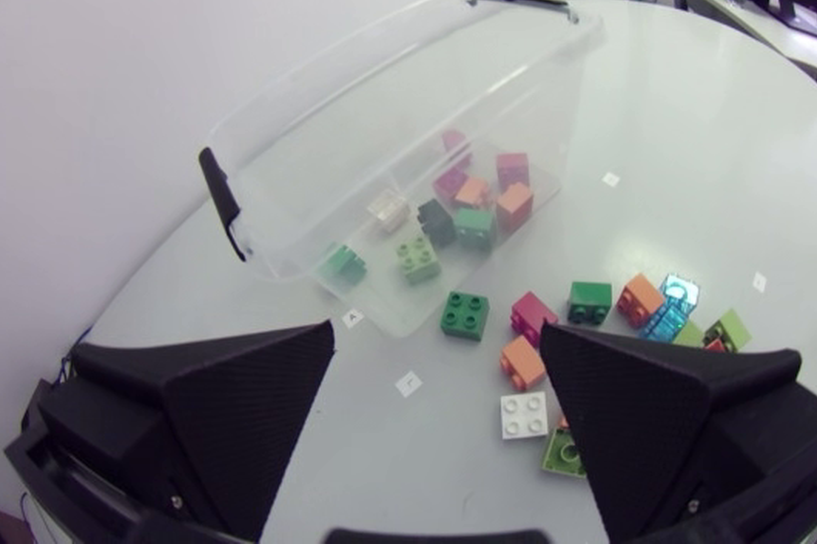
How much is the width of the dark green brick seen at [463, 312]?
(A) 3 centimetres
(B) 7 centimetres
A
Work out how far the container seen at [312, 104] is from the camera's viewpoint.
(A) 28 centimetres
(B) 50 centimetres
(C) 89 centimetres
(D) 15 centimetres
A
what is distance of the dark green brick seen at [463, 312] to the camera
(A) 7 centimetres
(B) 27 centimetres
(C) 55 centimetres
(D) 13 centimetres
B
Judging from the image, how far is the container seen at [312, 104] from the dark green brick seen at [463, 312]?
(A) 22 centimetres
(B) 12 centimetres
A
